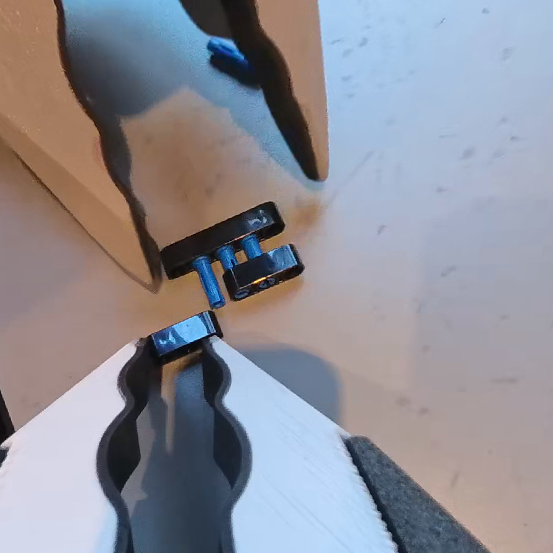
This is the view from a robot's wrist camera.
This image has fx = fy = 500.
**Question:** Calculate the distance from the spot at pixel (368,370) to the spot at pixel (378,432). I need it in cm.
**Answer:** Straight line: 1.8 cm.

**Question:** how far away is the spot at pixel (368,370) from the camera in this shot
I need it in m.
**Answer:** About 0.146 m.

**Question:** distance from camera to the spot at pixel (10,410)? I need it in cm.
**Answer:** Somewhere near 14.8 cm.

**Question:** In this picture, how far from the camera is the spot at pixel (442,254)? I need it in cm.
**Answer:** Depth: 16.0 cm.

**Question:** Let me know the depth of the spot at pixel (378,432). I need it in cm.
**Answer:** The spot at pixel (378,432) sits about 13.8 cm away.

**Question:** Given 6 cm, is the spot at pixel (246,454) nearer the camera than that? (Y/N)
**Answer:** N

